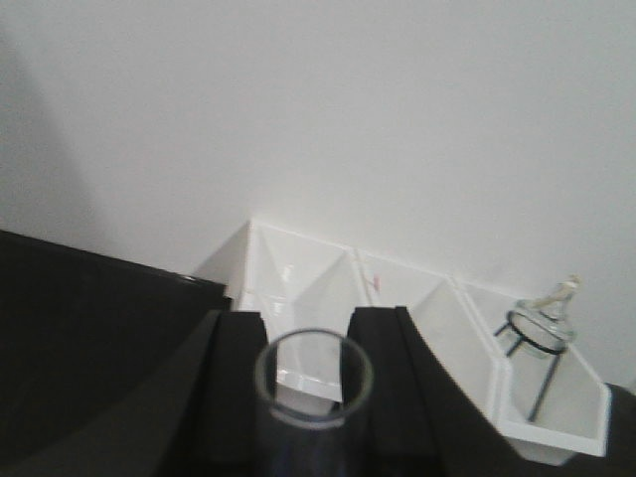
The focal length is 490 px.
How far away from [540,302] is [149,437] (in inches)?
24.69

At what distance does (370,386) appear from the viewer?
88mm

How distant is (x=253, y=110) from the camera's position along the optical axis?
1.961ft

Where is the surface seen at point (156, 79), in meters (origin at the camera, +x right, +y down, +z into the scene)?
(-0.174, -0.162, 0.573)

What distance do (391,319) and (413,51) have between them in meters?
0.534

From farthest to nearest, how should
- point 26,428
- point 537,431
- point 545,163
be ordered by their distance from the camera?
point 545,163 → point 537,431 → point 26,428

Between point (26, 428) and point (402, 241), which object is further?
point (402, 241)

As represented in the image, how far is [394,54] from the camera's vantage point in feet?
1.912

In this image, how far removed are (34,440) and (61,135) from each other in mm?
342

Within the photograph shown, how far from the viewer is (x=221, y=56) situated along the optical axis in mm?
568

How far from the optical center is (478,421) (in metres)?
0.080

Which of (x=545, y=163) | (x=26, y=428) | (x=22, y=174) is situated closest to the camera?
(x=26, y=428)

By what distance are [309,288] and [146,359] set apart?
9.49 inches

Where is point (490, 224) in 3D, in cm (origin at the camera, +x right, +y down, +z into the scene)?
(26.0, 0.8, 69.8)

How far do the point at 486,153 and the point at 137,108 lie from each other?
445mm

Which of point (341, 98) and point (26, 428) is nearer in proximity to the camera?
point (26, 428)

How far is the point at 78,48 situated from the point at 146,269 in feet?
0.947

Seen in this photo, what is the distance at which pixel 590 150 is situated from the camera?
0.660 meters

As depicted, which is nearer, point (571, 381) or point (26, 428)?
point (26, 428)

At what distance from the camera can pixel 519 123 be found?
0.635 meters

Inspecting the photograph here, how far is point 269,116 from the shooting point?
60.2cm

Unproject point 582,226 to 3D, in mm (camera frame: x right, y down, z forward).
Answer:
(397, 11, 712)

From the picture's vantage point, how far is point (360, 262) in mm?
660
